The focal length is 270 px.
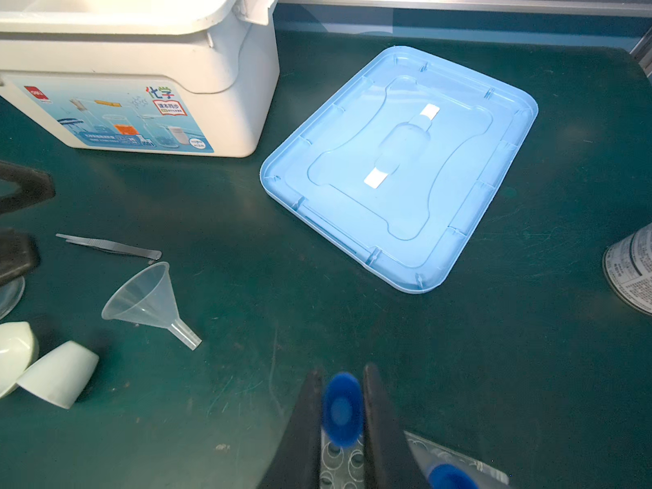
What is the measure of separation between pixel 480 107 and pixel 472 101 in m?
0.014

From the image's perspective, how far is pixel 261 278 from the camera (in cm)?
29.4

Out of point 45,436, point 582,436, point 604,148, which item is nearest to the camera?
point 582,436

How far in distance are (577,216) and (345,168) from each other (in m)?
0.270

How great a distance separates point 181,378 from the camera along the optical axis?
261 mm

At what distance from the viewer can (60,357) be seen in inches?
9.60

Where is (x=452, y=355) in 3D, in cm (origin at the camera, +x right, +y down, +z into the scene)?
(11.4, 9.3, 25.0)

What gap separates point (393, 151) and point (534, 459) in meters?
0.307

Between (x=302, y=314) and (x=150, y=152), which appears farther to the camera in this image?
(x=150, y=152)

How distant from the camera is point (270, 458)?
0.232 meters

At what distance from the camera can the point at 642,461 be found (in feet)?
0.694

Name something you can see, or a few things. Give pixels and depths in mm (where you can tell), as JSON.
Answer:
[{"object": "blue-capped tube", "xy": [340, 408], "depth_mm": 83}, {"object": "funnel", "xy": [145, 296]}]

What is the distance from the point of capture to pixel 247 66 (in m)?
0.294

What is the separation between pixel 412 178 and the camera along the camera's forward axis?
12.92 inches

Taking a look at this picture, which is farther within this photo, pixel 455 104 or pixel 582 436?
pixel 455 104

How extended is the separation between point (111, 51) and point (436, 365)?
38.9 cm

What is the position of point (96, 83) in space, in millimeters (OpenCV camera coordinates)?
(-232, -152, 275)

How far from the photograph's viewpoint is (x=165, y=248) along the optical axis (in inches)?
12.47
